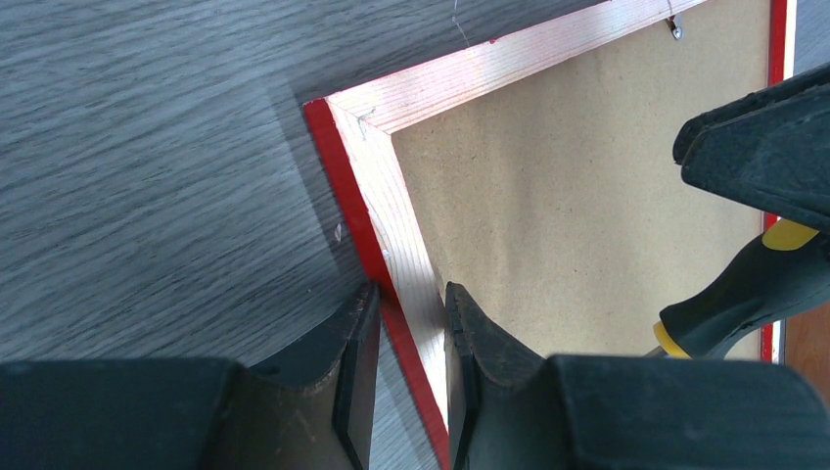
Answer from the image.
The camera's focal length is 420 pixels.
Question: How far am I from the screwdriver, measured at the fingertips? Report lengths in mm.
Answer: ~104 millimeters

